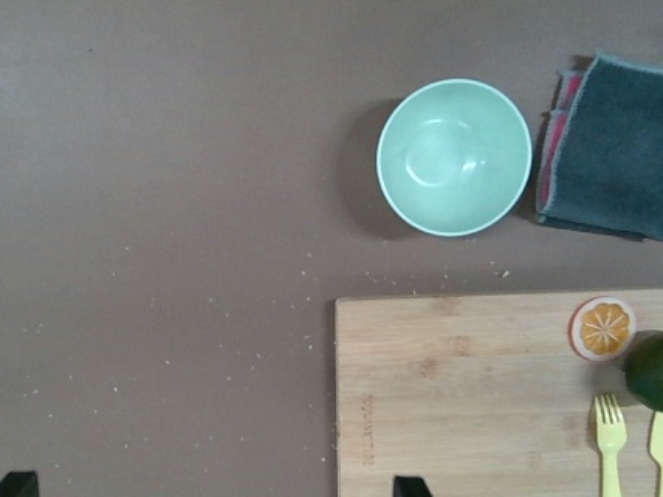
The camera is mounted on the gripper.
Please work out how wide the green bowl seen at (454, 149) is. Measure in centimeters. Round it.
~12 centimeters
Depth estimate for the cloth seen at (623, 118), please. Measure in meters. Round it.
~0.49 meters
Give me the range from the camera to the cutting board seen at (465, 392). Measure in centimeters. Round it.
~53 centimeters
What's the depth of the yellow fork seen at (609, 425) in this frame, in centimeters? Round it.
~53 centimeters
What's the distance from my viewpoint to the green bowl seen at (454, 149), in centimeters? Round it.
~50 centimeters
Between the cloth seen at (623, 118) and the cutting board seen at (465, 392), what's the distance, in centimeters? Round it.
~27 centimeters
